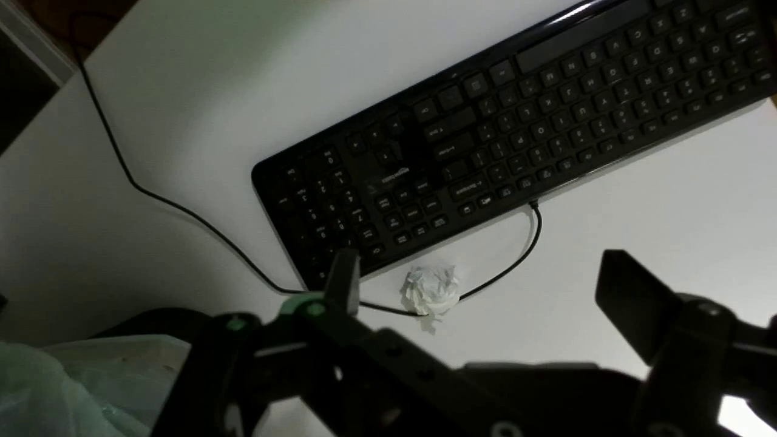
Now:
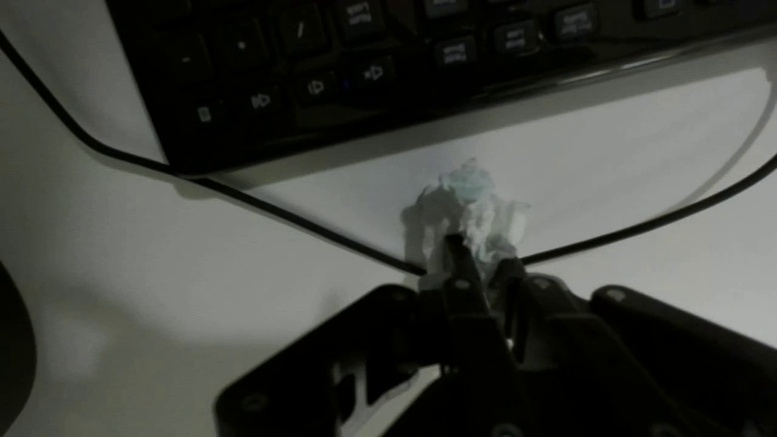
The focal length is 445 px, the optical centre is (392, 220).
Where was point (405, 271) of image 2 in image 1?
[406, 315]
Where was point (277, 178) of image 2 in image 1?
hidden
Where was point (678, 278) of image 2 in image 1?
[523, 295]
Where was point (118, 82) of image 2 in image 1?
[285, 266]
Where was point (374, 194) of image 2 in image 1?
[387, 287]
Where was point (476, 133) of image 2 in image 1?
[421, 256]
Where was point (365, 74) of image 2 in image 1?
[374, 251]
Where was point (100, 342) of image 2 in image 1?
hidden
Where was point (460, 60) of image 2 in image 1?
[404, 241]
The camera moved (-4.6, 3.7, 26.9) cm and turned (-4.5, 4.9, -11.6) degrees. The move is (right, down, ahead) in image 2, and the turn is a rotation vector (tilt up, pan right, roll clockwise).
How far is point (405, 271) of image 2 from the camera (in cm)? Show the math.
Match in image 1: (406, 315)
Lens distortion: small
Without the rotation = (406, 315) rotated by (4.5, -4.9, 11.6) degrees = (353, 276)
Shift in x = 353 - 405 = -52 px
Pixels from centre = 353 - 392 = -39 px
Depth = (focal length · move right - pixels from centre · move ahead) / shift = (445 · (-4.6) - (-39) · 26.9) / (-52) = (-2047 - (-1049.1)) / (-52) = -997.9 / (-52) = 19.2 cm
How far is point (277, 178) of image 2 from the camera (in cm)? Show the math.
Match in image 1: hidden, so can't triangulate
Depth ≈ 17.9 cm
